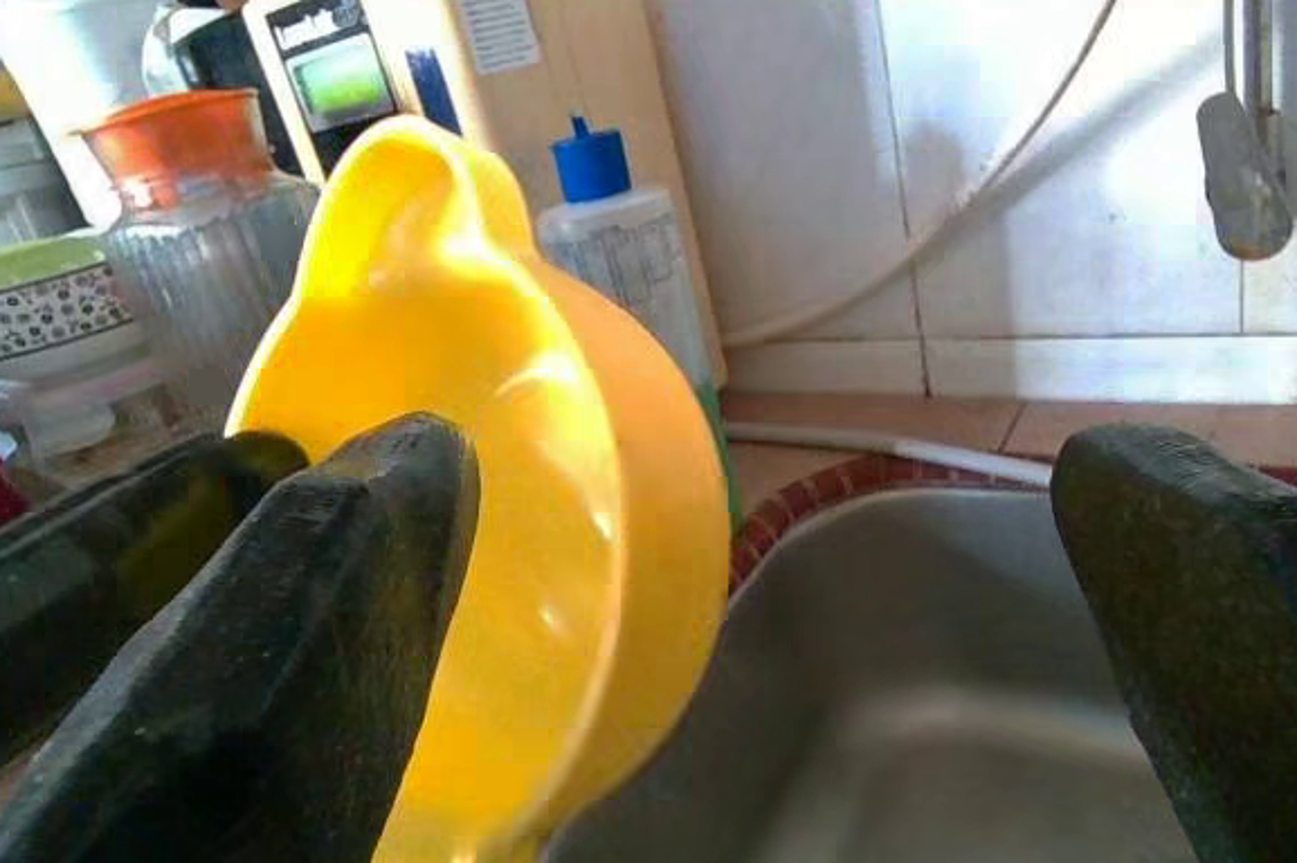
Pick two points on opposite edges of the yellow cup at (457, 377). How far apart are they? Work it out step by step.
True size ≈ 13.3 cm
Opposite edges: (398, 117), (559, 820)
Size in the image = √((559 - 398)² + (820 - 117)²) = 721 px
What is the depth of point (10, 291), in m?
0.411
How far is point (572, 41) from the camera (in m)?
0.438
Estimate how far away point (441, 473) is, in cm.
9.1
